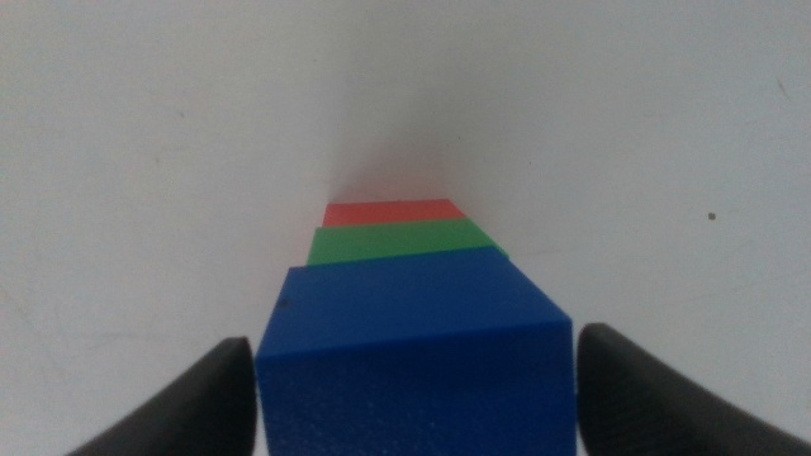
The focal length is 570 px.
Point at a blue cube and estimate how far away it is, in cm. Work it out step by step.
Pixel: (415, 352)
Opposite edges: (257, 351), (572, 351)
Size in the image = 572 - 257 = 315 px
True size: about 5.8 cm
Depth = focal length * true size / size in the image = 570 * 5.8 / 315 = 10.5 cm
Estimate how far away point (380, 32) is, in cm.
21.2
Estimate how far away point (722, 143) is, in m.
0.232
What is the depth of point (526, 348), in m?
0.106
